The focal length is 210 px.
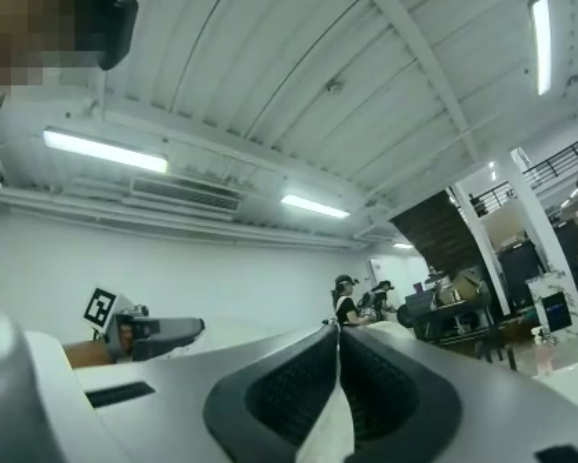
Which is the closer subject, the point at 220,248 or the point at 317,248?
the point at 220,248

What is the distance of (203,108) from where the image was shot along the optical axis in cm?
159.4

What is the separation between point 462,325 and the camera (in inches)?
82.29

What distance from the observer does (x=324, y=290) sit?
3782mm

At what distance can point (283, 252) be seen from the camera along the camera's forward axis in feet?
11.93

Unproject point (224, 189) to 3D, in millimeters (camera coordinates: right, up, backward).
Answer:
(-804, 504, -2564)

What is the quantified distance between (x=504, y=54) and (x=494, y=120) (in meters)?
1.01

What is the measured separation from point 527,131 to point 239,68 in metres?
3.89

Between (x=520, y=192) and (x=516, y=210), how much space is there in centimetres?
133.1

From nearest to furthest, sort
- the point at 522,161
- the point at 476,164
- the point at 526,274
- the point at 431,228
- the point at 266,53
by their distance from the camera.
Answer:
the point at 266,53
the point at 526,274
the point at 476,164
the point at 431,228
the point at 522,161

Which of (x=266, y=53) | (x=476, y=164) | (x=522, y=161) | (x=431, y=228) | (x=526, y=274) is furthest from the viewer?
(x=522, y=161)

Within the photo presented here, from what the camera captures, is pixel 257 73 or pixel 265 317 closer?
pixel 257 73

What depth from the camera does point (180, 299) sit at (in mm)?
2527

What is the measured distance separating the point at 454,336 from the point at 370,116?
9.973 feet

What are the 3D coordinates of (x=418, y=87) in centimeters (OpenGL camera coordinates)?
(112.3, 135.0, -140.1)

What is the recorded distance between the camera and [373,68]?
1294mm

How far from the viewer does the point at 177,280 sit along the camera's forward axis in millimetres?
2600

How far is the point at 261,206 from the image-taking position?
3002 mm

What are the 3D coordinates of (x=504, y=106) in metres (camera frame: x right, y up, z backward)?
(2.471, 1.523, -1.363)

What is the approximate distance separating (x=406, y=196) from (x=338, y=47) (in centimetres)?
279.2

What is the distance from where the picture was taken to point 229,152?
1855 mm

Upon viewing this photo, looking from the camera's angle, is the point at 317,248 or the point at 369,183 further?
the point at 317,248

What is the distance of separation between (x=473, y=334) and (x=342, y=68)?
11.138ft
